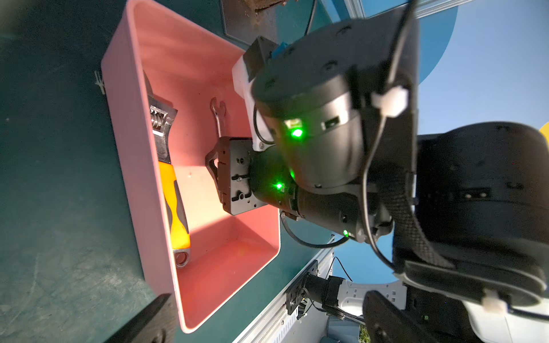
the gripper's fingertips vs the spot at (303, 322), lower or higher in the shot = higher
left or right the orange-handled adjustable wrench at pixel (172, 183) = left
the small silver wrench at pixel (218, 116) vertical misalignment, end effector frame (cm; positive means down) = -3.9
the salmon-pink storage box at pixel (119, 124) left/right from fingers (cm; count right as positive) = -12.8
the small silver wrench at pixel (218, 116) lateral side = left
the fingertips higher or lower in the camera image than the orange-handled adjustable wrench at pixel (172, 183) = lower
